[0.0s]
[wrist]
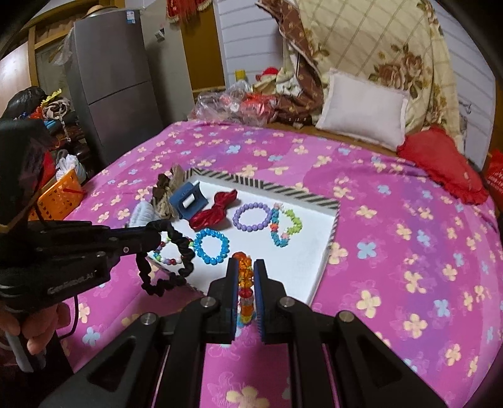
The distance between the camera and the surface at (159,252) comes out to 30.3 cm.
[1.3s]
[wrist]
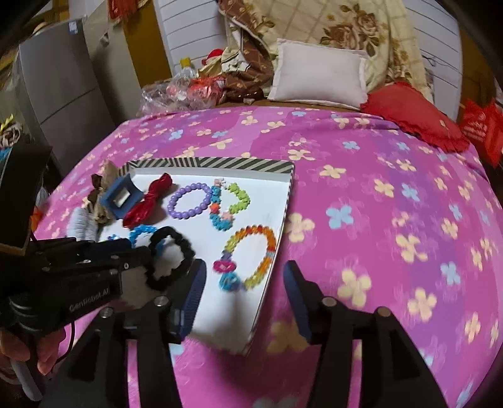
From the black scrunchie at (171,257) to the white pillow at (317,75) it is 80.8 cm.
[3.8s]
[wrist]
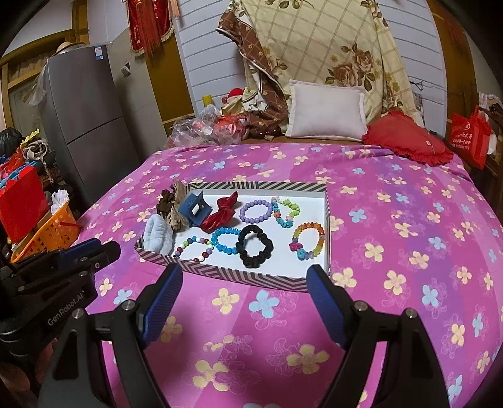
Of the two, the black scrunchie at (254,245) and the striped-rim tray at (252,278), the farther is the black scrunchie.
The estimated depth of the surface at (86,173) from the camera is 97.2 cm.
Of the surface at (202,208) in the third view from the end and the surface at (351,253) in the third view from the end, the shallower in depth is the surface at (351,253) in the third view from the end.
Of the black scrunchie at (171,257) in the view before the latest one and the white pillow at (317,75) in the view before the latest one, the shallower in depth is the black scrunchie.
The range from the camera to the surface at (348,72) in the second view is 53.6 cm.
